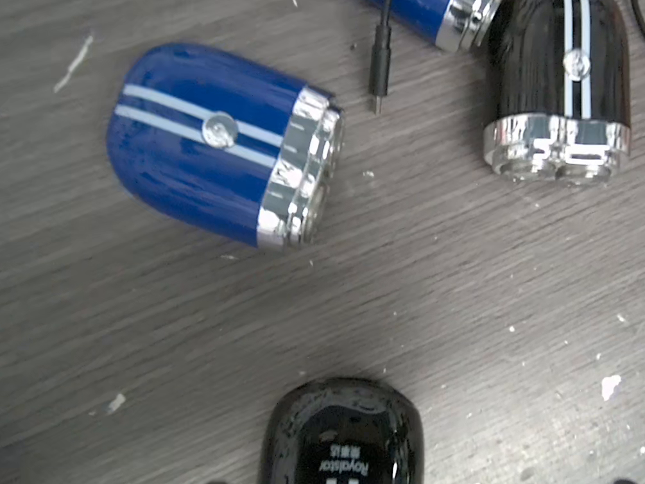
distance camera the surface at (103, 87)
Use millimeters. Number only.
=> 181
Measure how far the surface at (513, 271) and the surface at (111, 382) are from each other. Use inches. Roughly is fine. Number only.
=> 6
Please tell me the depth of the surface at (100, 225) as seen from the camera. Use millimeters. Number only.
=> 176
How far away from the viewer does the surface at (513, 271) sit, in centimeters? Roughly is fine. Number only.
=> 17
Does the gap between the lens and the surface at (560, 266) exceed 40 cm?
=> Nope.
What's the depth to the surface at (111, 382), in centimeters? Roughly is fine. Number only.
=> 17
